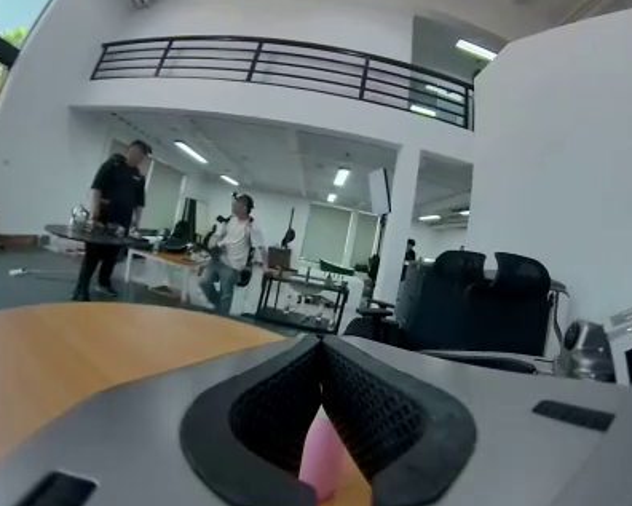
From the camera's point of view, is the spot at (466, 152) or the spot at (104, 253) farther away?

spot at (466, 152)

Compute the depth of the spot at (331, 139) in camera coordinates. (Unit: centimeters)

315

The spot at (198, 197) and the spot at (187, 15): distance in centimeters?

507

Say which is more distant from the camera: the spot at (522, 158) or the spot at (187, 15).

spot at (187, 15)

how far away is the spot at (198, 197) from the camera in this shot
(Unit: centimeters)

683

